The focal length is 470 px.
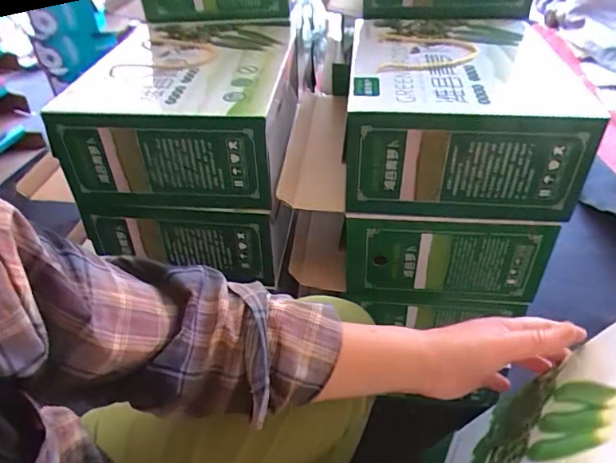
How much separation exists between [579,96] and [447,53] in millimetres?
518

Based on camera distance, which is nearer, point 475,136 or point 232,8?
point 475,136

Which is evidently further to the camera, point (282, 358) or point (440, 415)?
point (440, 415)

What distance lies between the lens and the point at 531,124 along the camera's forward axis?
1.654ft

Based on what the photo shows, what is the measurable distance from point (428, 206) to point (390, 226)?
5.4 cm

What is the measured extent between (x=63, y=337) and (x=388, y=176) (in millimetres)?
386

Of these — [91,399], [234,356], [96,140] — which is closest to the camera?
[91,399]

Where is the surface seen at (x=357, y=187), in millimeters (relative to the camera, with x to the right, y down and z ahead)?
(59, -52, 560)

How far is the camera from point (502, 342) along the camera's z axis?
1.226 feet

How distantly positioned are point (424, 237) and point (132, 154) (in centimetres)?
37.9

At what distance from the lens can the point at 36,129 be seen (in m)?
1.663

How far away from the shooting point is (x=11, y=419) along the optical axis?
236mm

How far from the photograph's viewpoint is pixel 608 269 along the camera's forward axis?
1.088 metres

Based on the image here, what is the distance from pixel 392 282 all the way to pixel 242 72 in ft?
1.165

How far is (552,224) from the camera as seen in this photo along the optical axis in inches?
22.35

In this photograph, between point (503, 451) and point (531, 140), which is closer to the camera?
point (503, 451)

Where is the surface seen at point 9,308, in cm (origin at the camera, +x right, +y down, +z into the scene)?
(-13.8, 3.6, 21.7)

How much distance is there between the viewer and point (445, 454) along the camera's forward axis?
0.543m

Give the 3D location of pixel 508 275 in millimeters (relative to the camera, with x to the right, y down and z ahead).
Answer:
(268, 58, 626)

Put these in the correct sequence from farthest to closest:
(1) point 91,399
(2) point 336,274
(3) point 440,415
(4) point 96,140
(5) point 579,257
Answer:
1. (5) point 579,257
2. (3) point 440,415
3. (2) point 336,274
4. (4) point 96,140
5. (1) point 91,399

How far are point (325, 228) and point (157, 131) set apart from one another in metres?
0.239

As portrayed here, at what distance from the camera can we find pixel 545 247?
594 millimetres

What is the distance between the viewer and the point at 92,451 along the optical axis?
0.408 metres
